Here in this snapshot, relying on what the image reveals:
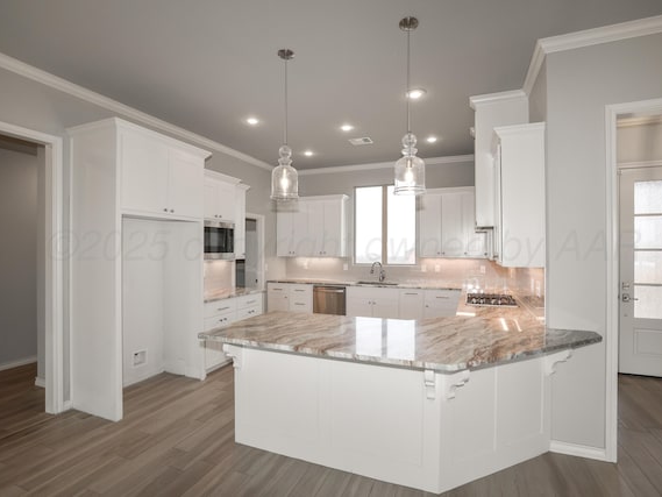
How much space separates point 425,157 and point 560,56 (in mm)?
3239

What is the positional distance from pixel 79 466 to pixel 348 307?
12.5 ft

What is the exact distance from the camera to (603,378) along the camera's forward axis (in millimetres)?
2388

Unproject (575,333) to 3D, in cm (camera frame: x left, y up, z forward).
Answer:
(-165, -57, 238)

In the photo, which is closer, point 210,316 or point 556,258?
point 556,258

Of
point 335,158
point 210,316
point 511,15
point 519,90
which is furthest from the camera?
point 335,158

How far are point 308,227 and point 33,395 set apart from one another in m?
4.11

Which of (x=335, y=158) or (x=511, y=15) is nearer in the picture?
(x=511, y=15)

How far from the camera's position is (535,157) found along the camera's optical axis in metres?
2.58

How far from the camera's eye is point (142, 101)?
143 inches

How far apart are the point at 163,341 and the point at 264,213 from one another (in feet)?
8.73

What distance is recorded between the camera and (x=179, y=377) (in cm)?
424

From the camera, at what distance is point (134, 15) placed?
2324mm

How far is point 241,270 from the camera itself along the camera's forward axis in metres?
5.97

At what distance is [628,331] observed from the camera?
3962 mm

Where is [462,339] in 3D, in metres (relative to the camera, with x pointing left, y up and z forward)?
(-0.82, -0.57, 2.23)

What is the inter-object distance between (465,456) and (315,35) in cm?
289

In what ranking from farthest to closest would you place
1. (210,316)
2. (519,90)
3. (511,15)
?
1. (210,316)
2. (519,90)
3. (511,15)

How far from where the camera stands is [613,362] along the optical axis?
2360mm

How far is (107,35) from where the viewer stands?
255 centimetres

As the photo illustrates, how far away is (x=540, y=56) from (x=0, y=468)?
15.5 feet

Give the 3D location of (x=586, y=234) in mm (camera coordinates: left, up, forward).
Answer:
(-1747, 94, 2411)

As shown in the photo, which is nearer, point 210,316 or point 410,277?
point 210,316
